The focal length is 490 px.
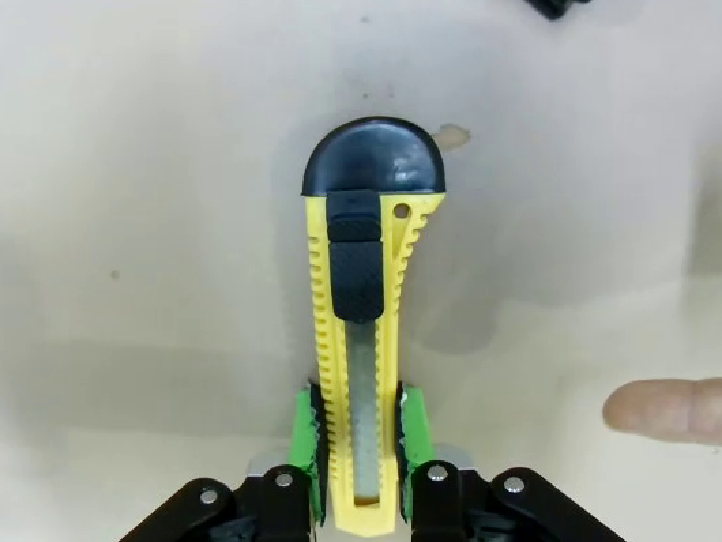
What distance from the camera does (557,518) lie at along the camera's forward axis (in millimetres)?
86

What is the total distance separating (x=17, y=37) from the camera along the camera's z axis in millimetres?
119

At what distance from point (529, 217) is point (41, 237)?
0.155 m

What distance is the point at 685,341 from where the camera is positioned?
15.2 centimetres

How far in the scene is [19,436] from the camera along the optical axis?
6.58 inches

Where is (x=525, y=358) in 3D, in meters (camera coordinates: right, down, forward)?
(0.053, 0.028, 0.154)

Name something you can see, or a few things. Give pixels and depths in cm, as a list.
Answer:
- knife (360,347): 12.8 cm

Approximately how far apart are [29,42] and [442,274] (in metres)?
0.150

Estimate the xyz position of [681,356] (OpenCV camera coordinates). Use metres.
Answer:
(0.118, 0.031, 0.154)

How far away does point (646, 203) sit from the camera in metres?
0.137

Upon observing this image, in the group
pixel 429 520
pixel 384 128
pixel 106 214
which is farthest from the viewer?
pixel 106 214

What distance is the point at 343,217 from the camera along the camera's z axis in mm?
112

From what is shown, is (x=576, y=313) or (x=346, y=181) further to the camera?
(x=576, y=313)

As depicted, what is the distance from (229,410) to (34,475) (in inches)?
4.36

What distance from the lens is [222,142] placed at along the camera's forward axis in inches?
5.23

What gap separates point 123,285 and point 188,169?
0.145 ft

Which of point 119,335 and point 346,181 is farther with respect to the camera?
point 119,335

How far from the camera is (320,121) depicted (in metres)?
0.132
